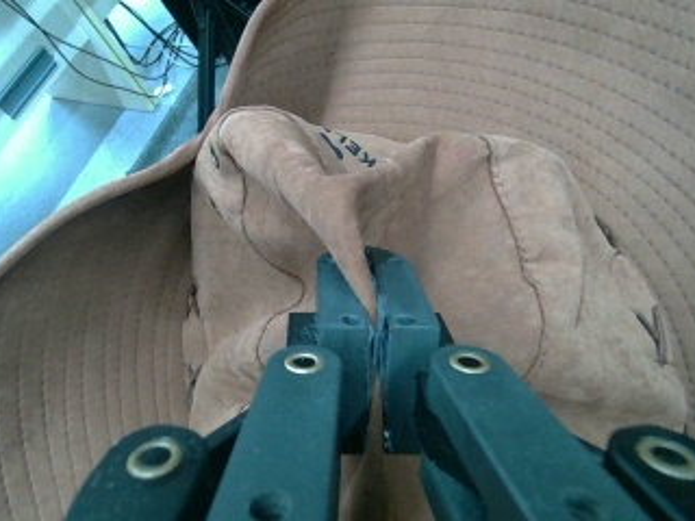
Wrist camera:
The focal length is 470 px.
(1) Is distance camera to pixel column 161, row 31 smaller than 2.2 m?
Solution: yes
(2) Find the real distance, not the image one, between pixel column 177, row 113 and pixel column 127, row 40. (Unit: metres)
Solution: approx. 0.32 m
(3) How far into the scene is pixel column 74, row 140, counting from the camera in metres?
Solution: approx. 1.68 m
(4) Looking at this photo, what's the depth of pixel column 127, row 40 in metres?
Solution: approx. 1.61 m
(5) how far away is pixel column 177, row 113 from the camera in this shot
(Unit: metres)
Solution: approx. 1.61 m
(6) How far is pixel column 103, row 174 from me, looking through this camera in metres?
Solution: approx. 1.56 m
